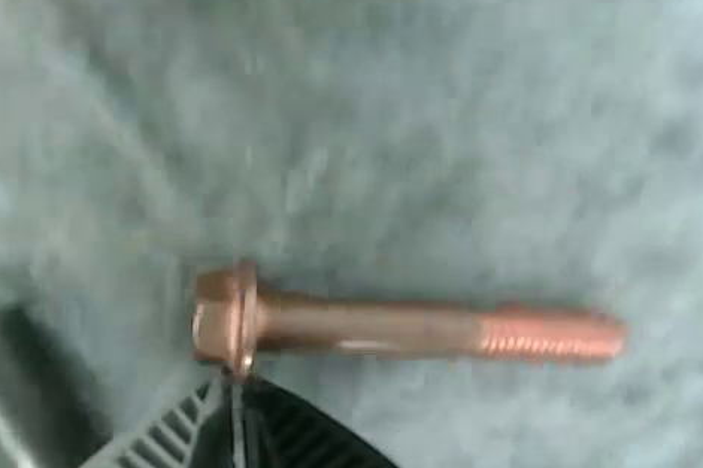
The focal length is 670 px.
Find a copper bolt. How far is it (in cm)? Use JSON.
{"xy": [409, 330], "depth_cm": 11.0}
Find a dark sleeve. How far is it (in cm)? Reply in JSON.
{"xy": [2, 401], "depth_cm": 11.1}
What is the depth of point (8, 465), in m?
0.113
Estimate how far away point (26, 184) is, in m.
0.108
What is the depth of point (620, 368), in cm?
11.6
